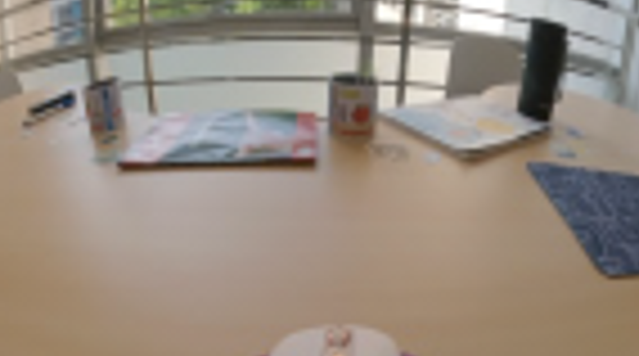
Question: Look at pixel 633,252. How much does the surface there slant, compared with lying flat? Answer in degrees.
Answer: 0 deg.

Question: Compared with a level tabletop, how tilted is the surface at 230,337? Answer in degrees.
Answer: 0 deg.

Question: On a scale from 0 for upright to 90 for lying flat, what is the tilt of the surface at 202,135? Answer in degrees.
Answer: 89 deg.

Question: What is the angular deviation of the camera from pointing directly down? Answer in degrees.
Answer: 62 deg.

